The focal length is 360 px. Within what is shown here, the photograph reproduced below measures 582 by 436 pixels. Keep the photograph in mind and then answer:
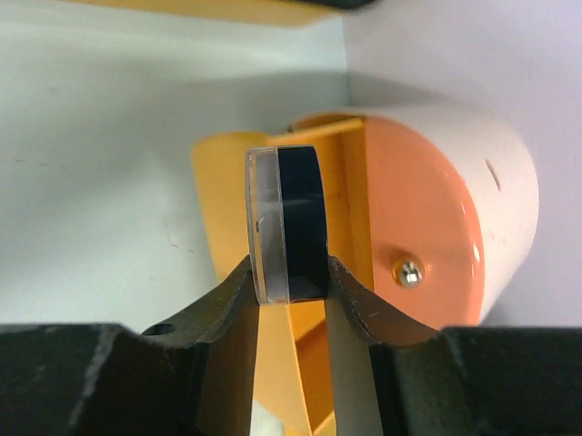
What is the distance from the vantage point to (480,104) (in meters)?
0.37

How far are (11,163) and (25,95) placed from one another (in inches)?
1.99

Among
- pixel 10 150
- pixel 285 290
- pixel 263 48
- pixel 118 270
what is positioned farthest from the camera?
pixel 263 48

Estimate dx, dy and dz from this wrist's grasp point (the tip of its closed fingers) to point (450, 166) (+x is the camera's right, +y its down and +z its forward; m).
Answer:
(0.103, -0.052, 0.081)

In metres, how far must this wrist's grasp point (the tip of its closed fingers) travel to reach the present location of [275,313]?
0.09

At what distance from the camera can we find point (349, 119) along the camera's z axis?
0.26 metres

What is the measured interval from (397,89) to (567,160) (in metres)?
0.20

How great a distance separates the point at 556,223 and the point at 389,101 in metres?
0.23

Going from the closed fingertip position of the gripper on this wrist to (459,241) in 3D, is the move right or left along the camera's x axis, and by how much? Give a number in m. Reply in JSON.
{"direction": "right", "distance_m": 0.109}

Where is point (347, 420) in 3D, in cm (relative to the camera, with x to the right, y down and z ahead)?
(1.2, 4.4, 7.7)

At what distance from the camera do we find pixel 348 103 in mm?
498

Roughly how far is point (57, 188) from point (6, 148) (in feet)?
0.13

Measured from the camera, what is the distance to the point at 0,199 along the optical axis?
0.25m

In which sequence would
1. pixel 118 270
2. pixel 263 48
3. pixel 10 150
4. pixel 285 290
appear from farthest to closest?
pixel 263 48 → pixel 118 270 → pixel 10 150 → pixel 285 290

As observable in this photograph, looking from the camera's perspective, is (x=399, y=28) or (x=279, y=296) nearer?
(x=279, y=296)

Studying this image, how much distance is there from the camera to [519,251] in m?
0.30

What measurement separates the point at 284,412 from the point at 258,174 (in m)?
0.22

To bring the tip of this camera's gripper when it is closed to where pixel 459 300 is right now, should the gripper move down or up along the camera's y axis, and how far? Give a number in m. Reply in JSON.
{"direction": "down", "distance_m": 0.038}

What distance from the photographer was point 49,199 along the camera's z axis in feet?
0.89

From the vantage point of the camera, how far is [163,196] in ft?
1.09

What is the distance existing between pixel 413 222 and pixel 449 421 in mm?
229

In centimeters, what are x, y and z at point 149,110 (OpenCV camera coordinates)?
(-13.0, -9.8, 31.5)

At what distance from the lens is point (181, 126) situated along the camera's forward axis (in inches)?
13.24

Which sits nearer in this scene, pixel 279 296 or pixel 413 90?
pixel 279 296

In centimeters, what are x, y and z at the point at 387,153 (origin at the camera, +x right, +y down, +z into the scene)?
(6.5, -4.7, 25.0)

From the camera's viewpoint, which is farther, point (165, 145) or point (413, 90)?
point (413, 90)

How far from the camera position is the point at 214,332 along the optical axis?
71mm
